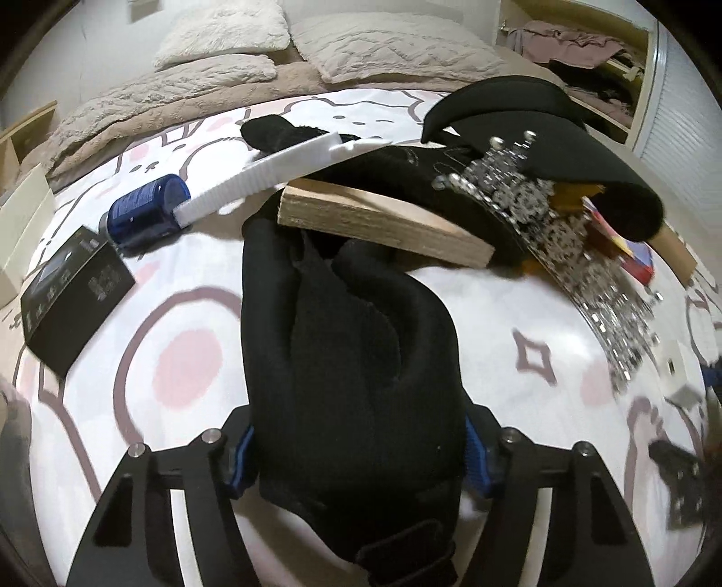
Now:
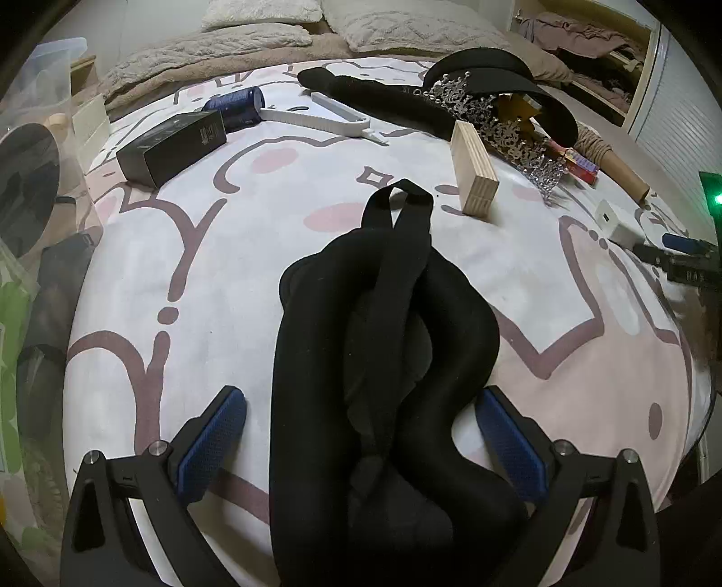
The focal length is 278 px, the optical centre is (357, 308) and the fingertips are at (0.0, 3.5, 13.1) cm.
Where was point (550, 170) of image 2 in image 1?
[627, 323]
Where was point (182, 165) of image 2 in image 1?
[82, 339]
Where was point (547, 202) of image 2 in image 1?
[616, 388]
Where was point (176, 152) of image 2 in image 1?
[65, 326]
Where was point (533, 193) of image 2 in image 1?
[601, 378]
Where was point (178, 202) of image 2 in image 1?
[80, 431]
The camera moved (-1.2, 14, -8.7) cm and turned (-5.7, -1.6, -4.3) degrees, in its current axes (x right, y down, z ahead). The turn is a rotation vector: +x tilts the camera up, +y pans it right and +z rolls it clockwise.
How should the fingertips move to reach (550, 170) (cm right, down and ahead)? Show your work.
In image 1: (627, 323)
Lens distortion: too large to triangulate
Estimated depth ~ 19.4 cm
Right of the camera ~ 18.5 cm
Down from the camera ~ -13.3 cm
From the fingertips = (right, down, depth) - fingertips = (18.5, -13.3, 19.4) - (0.0, 3.5, 13.1) = (18.5, -16.8, 6.3) cm
Is that point where the fingertips would close? no
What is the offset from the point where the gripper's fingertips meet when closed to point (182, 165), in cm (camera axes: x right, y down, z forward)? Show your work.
In image 1: (82, 339)
Lens distortion: too large to triangulate
Estimated depth ~ 21.1 cm
Right of the camera ~ -17.7 cm
Down from the camera ~ -14.5 cm
From the fingertips = (right, down, depth) - fingertips = (-17.7, -14.5, 21.1) - (0.0, 3.5, 13.1) = (-17.7, -18.0, 8.0) cm
Is that point where the fingertips would close? no
